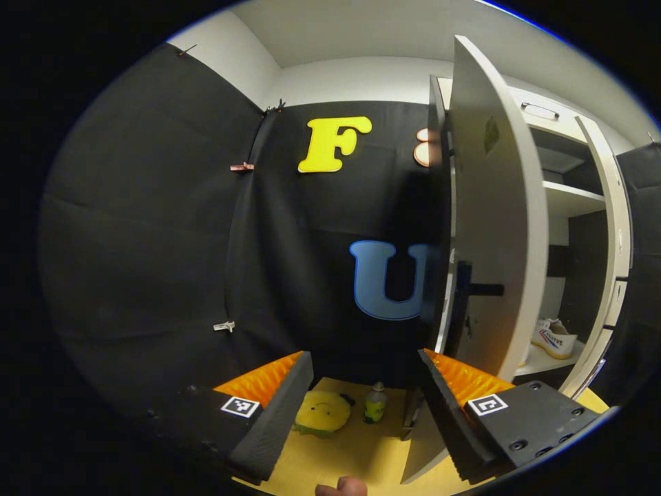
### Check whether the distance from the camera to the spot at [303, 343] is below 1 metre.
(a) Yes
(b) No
a

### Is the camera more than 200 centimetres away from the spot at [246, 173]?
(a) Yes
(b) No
b

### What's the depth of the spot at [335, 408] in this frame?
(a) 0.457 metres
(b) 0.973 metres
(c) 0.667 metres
a

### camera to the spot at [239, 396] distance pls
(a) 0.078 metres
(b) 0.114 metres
a

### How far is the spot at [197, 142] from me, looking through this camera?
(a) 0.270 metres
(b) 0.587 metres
b

